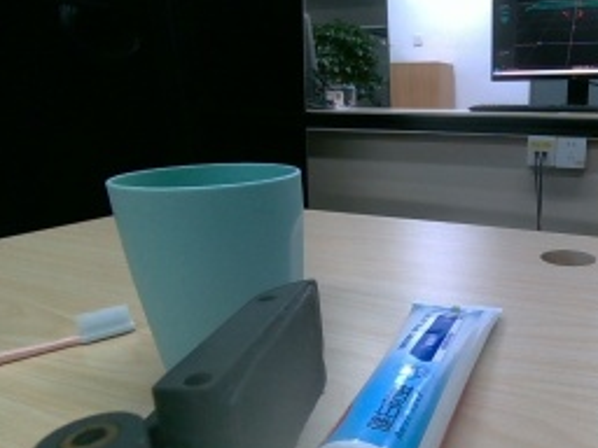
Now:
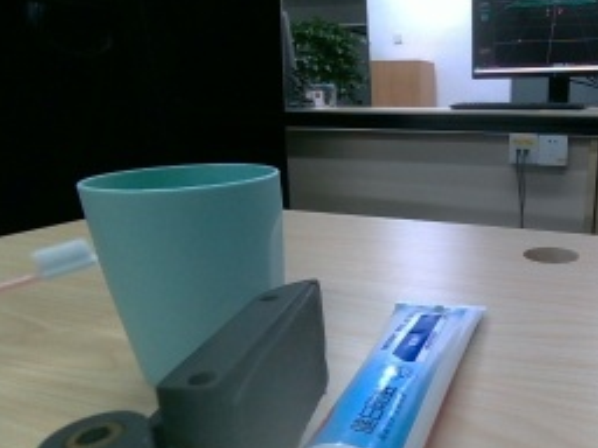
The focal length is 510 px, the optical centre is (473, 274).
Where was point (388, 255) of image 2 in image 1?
[406, 255]
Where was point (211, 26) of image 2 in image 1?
[235, 28]
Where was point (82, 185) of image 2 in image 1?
[111, 183]
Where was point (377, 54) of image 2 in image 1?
[397, 56]
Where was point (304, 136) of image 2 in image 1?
[324, 136]
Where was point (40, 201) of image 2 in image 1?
[69, 199]
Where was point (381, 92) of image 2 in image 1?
[401, 93]
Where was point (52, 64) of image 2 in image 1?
[83, 65]
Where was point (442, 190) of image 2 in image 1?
[460, 191]
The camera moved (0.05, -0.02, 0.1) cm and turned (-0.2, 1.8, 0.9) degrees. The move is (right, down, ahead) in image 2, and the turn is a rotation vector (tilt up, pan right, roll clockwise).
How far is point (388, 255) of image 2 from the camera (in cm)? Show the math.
Match in image 1: (406, 255)
Lens distortion: small
With the camera's turn undone = (406, 255) rotated by (0.2, -1.8, -0.9) degrees = (389, 254)
Shift in x = 389 − 388 = 1 px, too small to triangulate
Depth ≈ 45.6 cm
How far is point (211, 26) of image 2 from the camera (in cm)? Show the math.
Match in image 1: (235, 28)
Lens distortion: small
With the camera's turn undone = (235, 28) rotated by (0.2, -1.8, -0.9) degrees = (211, 26)
Shift in x = 211 − 211 = 0 px, too small to triangulate
Depth ≈ 122.0 cm
